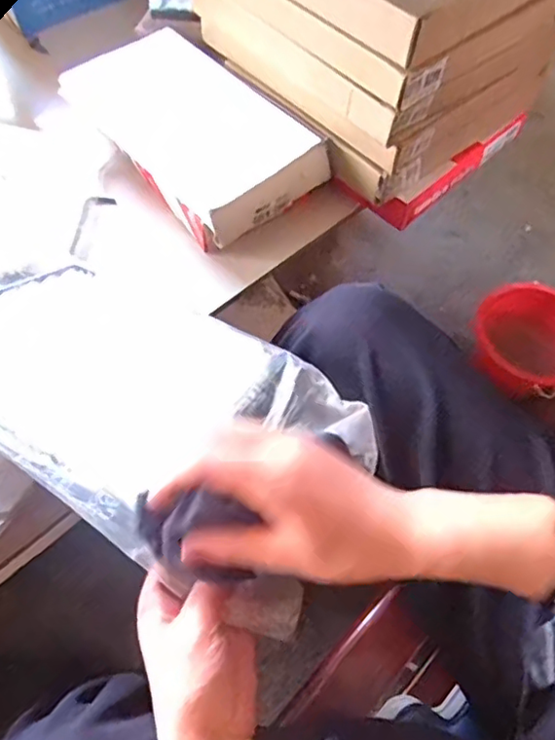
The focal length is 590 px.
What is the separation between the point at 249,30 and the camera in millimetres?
578

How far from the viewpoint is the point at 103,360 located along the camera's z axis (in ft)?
1.574

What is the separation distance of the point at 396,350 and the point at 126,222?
316mm

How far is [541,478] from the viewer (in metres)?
0.448

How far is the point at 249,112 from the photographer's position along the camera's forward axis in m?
0.611

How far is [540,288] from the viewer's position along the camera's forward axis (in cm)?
100.7

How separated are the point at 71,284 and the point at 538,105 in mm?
1182

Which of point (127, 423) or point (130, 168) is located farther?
point (130, 168)

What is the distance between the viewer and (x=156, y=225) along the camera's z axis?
61.2 cm

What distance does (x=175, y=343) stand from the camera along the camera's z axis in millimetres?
480

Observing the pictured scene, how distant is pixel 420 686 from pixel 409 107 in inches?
19.53

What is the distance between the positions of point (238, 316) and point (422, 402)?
53.4cm

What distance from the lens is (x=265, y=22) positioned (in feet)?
1.810

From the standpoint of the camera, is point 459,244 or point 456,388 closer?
point 456,388

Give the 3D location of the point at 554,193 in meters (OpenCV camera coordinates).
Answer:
(0.581, -0.371, 1.244)

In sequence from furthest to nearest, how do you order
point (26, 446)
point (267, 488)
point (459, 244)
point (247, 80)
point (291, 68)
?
1. point (459, 244)
2. point (247, 80)
3. point (291, 68)
4. point (26, 446)
5. point (267, 488)

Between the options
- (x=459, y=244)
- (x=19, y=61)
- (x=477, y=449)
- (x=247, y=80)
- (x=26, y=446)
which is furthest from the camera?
(x=459, y=244)

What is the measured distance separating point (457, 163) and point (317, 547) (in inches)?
18.57

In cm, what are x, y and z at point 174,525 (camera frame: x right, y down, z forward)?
(-5.7, 8.7, 33.3)

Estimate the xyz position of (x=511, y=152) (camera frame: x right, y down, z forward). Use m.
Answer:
(0.488, -0.453, 1.235)

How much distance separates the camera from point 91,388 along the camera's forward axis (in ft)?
1.502

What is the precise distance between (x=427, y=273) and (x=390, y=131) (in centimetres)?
71.6

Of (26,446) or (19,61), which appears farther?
(19,61)
